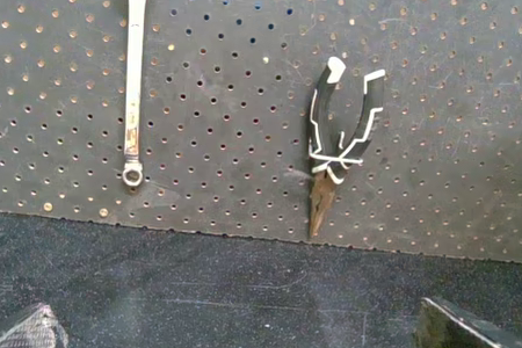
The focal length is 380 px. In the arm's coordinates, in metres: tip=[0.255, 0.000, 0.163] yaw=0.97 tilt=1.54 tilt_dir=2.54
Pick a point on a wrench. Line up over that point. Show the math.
Wrench: pixel (133, 80)
Where the gripper would land: below the image
Offset right in the image ≈ -0.092 m
Offset up in the image ≈ 0.245 m
Image right, in the arm's axes = (cos(yaw), sin(yaw)) = (cos(0.97), sin(0.97)) = (0.565, 0.825)
Image up, in the arm's axes = (-sin(yaw), cos(yaw)) = (-0.825, 0.565)
Move = offset right × image right + offset up × image up = -0.092 × (0.565, 0.825) + 0.245 × (-0.825, 0.565) = (-0.254, 0.063) m
New position = tip + move = (0.255, 0.000) + (-0.254, 0.063) = (0.001, 0.063) m
Length of the move = √((-0.254)² + 0.063²) = 0.262 m
Lined up to begin with (within 0.02 m)? 0.262 ≥ 0.02, so no
